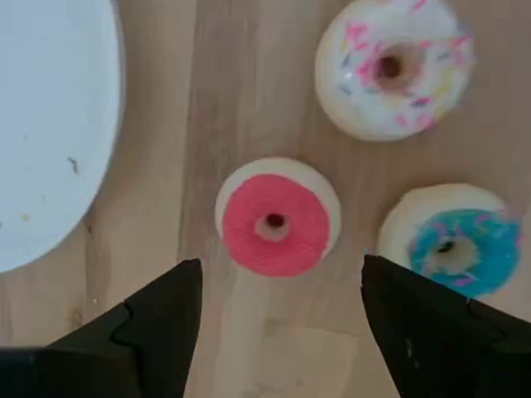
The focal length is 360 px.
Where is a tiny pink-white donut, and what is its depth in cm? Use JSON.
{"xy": [278, 208], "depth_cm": 13.3}
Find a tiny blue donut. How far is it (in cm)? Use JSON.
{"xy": [478, 233], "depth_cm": 12.5}
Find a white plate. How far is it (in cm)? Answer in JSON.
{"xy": [7, 65], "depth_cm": 14.8}
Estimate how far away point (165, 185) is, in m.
0.160
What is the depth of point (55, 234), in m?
0.155
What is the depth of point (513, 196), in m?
0.141
